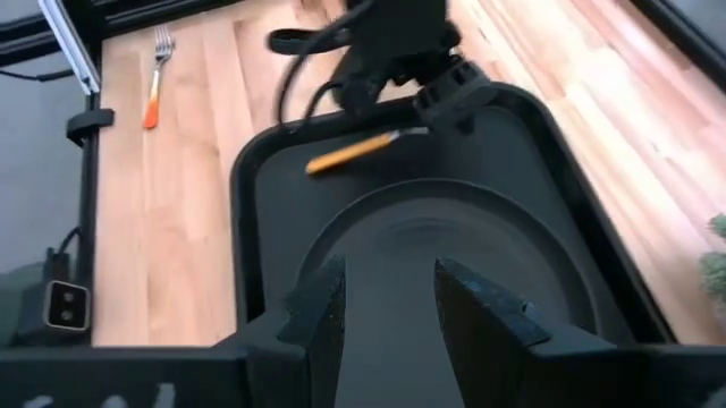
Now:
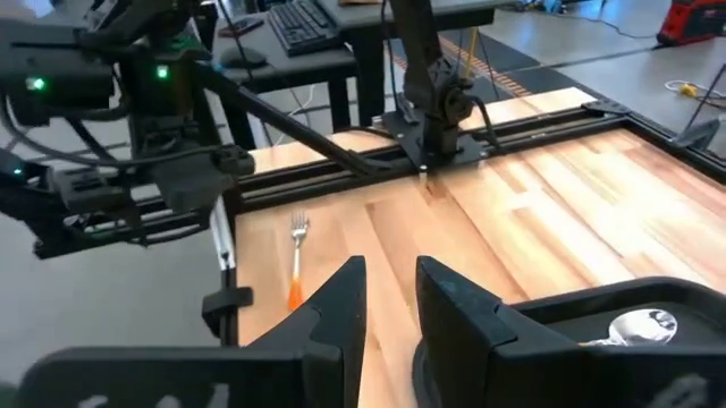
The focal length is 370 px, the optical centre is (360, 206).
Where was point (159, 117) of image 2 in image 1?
moved
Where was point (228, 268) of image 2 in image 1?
[92, 92]
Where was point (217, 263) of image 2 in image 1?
[79, 87]
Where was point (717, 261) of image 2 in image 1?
[559, 66]
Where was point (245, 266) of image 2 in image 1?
[108, 90]
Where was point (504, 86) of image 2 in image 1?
out of view
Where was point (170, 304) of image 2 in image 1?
hidden
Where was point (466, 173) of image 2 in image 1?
out of view
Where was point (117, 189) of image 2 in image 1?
moved
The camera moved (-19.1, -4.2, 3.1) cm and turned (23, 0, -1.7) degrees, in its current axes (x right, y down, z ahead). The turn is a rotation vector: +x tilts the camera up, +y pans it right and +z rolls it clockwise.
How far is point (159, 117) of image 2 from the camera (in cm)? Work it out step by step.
Same point in image 1: it moved, so can't triangulate
Depth by eye ≈ 34.0 cm
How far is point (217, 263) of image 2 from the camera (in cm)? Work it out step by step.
Same point in image 1: (79, 87)
Lens distortion: small
Corrected for the turn = (79, 87) rotated by (-23, 0, 1.7) degrees = (94, 232)
Shift in x = 94 − 217 = -123 px
Pixels from centre = 94 − 360 = -266 px
Depth = (focal length × move right − pixels from centre × move ahead) ÷ shift = (370 × (-19.1) − (-266) × 3.1) ÷ (-123) = (-7067 − (-824.6)) ÷ (-123) = -6242.4 ÷ (-123) = 50.8 cm
